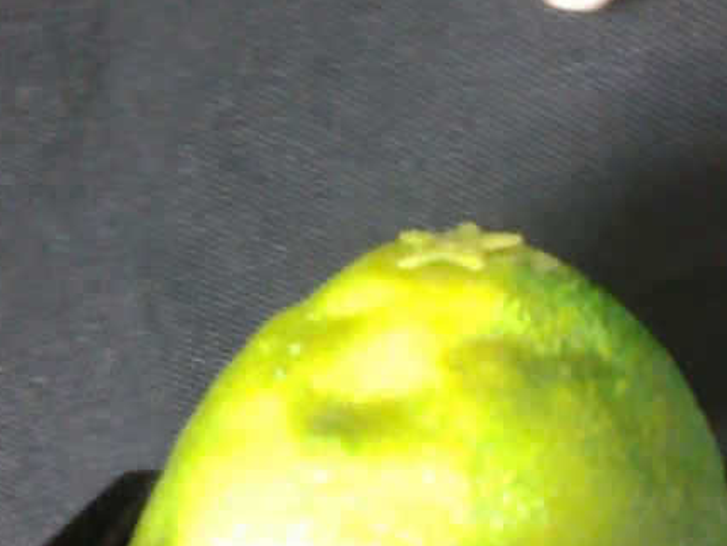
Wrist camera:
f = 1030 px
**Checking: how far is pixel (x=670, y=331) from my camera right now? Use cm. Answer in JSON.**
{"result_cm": 25.4}

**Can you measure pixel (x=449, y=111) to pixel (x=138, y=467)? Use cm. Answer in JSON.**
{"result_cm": 11.8}

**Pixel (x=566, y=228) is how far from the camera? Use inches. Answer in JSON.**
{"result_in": 9.8}

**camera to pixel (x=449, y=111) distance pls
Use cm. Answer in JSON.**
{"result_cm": 24.3}

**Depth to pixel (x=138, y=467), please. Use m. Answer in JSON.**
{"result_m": 0.263}

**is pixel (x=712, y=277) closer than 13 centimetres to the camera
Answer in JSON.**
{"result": false}

